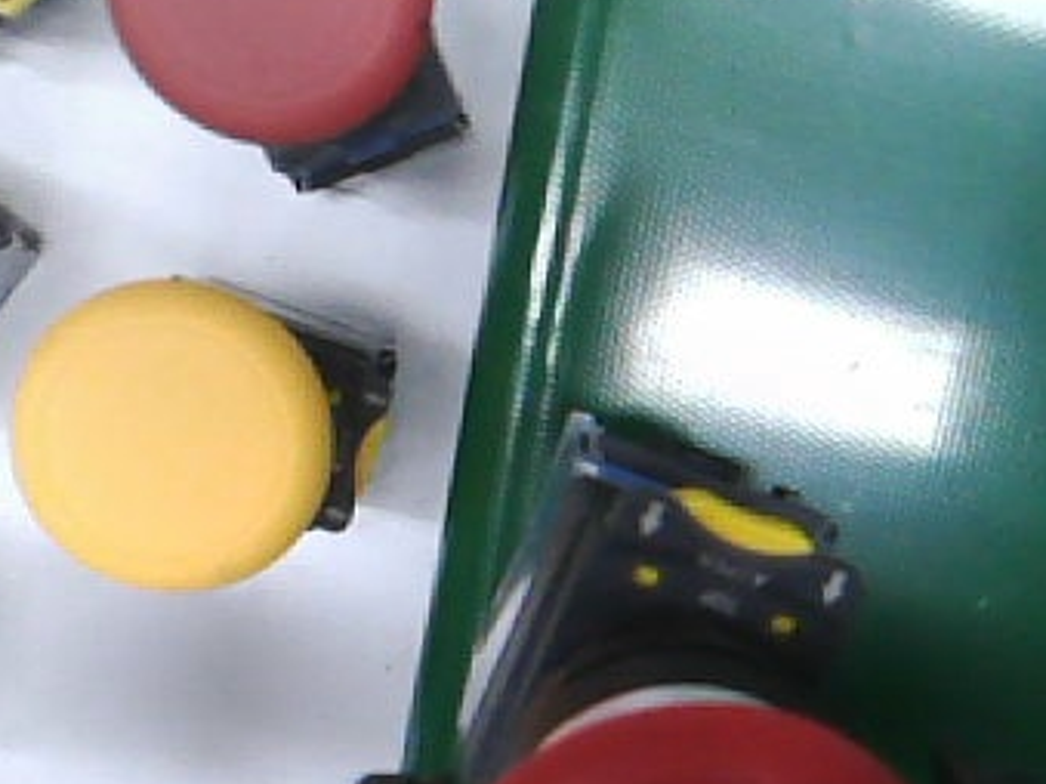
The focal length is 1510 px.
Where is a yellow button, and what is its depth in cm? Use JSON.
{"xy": [171, 408], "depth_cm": 18.6}
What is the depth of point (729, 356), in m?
0.194
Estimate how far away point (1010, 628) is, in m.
0.202
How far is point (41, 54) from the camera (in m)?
0.248
